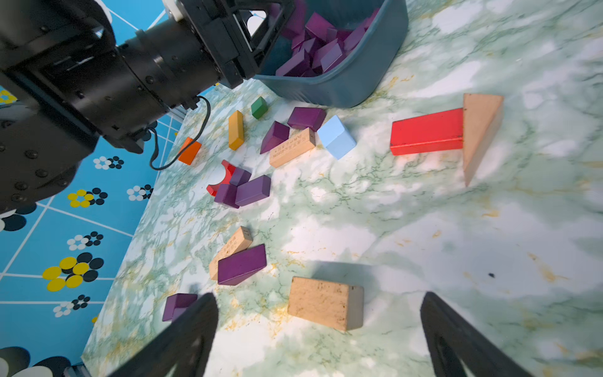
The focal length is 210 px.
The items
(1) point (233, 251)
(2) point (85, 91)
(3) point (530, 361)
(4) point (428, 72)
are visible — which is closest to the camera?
(3) point (530, 361)

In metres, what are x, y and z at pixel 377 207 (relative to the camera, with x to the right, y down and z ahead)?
(0.062, 0.021, 0.203)

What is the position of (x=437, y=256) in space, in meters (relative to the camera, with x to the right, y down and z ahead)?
(0.095, 0.052, 0.161)

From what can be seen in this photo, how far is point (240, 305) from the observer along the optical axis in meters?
0.25

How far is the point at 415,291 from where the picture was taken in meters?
0.16

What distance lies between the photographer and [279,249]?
252 mm

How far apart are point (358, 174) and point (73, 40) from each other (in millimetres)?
246

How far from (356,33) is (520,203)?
0.906 ft

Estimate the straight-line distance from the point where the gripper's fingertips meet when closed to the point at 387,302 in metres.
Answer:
0.10

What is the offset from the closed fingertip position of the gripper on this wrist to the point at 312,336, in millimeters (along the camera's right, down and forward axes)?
(-1, 78, 95)

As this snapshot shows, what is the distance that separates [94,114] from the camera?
167 mm

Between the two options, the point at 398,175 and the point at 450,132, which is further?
the point at 398,175

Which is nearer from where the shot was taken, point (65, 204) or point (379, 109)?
point (379, 109)

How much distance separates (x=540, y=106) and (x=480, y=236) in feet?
0.34

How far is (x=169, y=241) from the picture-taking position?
1.371 feet

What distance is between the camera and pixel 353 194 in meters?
0.22

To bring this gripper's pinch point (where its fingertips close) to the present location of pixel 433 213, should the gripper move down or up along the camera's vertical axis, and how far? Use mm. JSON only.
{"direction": "up", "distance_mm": 28}

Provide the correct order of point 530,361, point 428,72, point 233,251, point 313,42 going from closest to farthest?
point 530,361, point 428,72, point 233,251, point 313,42

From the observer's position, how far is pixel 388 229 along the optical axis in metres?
0.19

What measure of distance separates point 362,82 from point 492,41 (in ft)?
0.41

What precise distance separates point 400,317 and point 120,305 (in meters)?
0.58

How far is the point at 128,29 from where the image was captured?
535mm

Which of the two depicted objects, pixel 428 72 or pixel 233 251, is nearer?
pixel 428 72

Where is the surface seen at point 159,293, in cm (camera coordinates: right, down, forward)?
(-27.3, 18.0, 37.1)

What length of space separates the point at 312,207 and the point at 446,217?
13.4 centimetres

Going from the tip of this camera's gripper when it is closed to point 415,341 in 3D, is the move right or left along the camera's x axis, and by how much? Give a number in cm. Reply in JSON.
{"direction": "right", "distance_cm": 7.1}

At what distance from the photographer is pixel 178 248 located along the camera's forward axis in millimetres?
388
